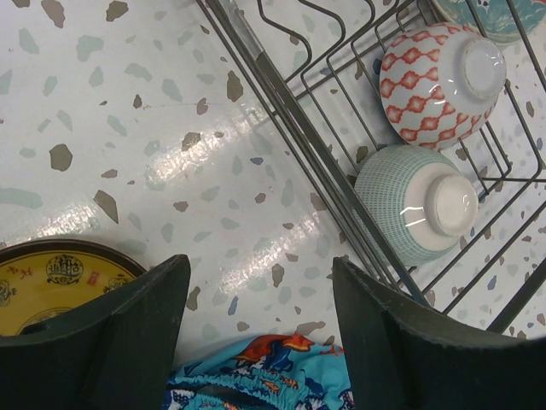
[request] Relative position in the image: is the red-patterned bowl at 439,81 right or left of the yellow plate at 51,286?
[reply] Right
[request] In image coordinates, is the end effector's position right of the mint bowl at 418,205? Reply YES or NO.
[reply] NO
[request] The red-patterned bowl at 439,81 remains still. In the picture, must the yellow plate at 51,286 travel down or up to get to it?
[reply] Up
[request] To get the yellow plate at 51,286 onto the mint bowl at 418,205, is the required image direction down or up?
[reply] Up
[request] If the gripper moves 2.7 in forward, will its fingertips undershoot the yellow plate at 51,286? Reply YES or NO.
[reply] NO
